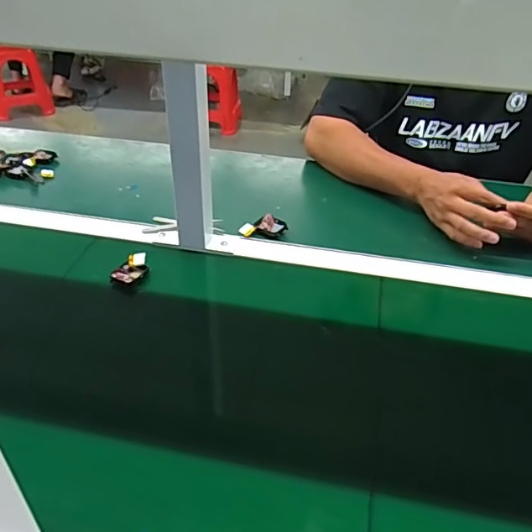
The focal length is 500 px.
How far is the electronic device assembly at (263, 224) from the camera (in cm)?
73.7
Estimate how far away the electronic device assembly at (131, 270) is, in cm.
65.4
